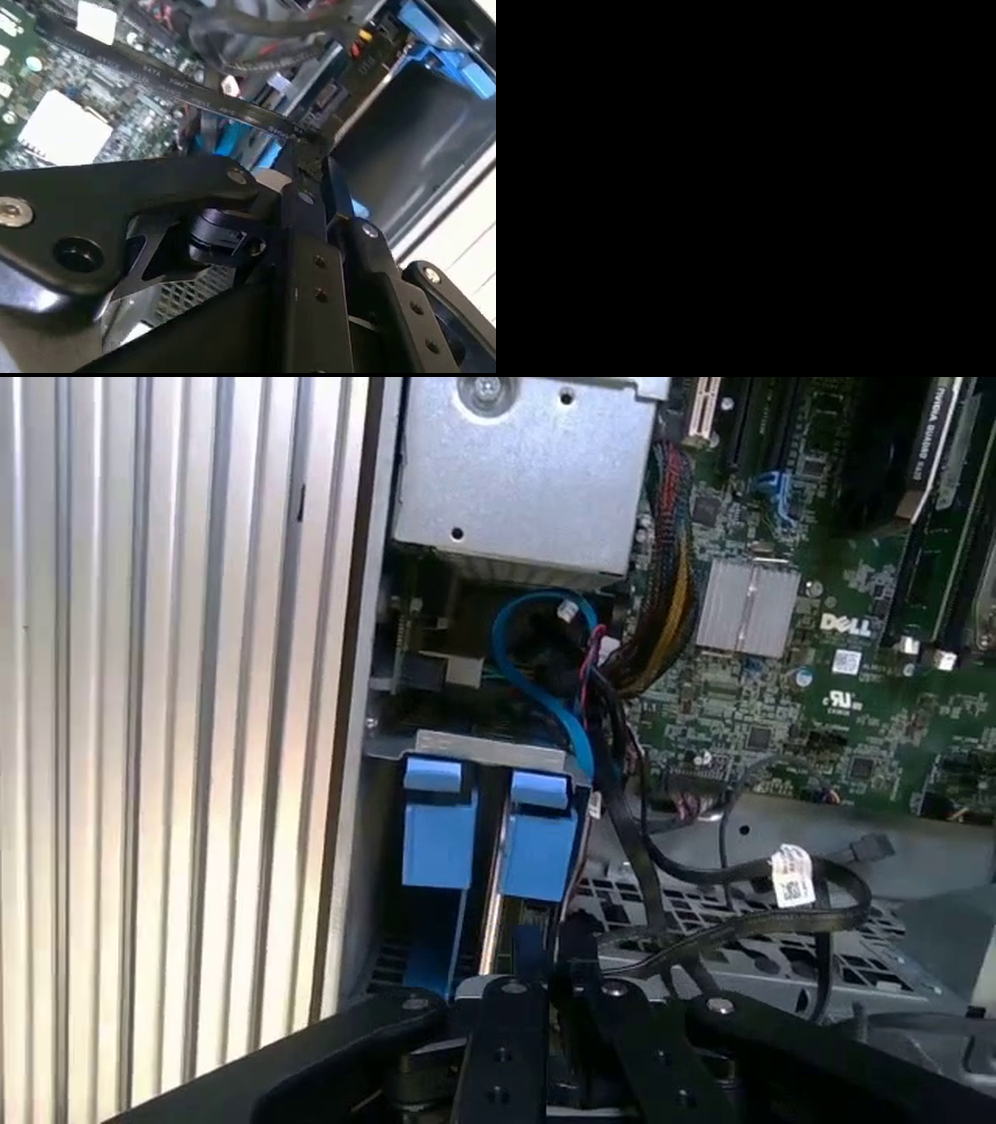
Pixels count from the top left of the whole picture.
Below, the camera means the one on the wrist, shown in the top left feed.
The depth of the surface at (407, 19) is 159 millimeters.
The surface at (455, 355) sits 100 millimeters from the camera.
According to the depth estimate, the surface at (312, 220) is 110 millimeters from the camera.
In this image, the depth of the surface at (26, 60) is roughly 302 millimeters.
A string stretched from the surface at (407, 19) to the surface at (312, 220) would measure 94 millimeters.
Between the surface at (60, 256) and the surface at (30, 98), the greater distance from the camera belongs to the surface at (30, 98).
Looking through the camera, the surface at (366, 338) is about 86 millimeters away.
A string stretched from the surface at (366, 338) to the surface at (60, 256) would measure 56 millimeters.
